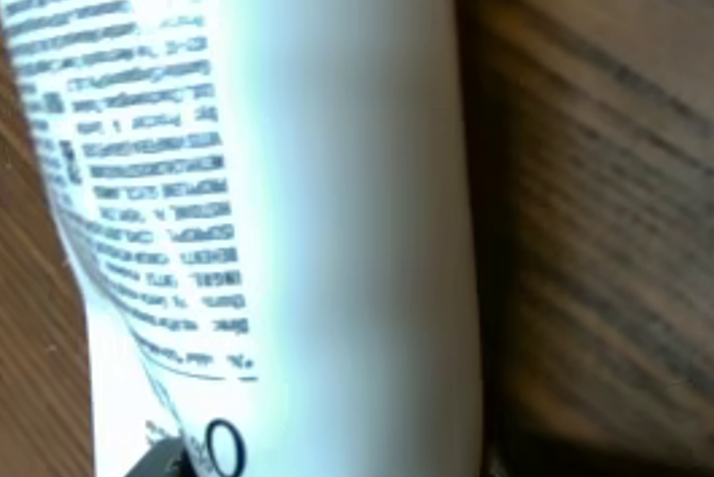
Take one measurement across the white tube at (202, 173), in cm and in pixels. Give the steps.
Real span ≈ 4.4 cm
Endpoints: (50, 187), (460, 150)
Span in the image = √((460 − 50)² + (187 − 150)²) = 412 px
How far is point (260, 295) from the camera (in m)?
0.08
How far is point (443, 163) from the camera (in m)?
0.09
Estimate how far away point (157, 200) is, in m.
0.08
